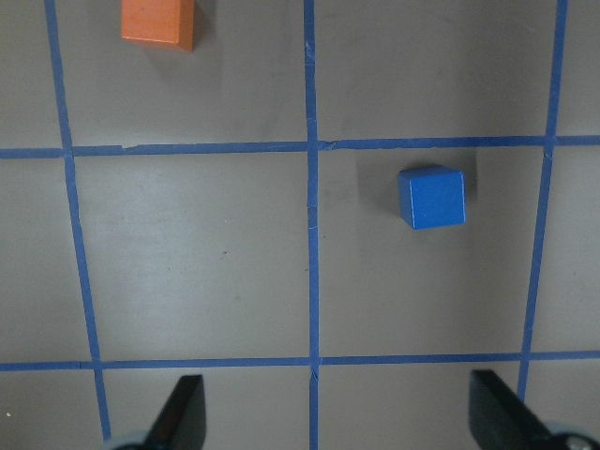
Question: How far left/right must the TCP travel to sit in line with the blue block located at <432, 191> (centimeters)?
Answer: 10.5 right

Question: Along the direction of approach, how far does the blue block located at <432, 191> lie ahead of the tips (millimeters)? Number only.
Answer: 244

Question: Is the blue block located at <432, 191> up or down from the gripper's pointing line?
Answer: up

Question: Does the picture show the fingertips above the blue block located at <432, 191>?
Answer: no

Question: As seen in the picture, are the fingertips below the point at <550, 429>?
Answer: no

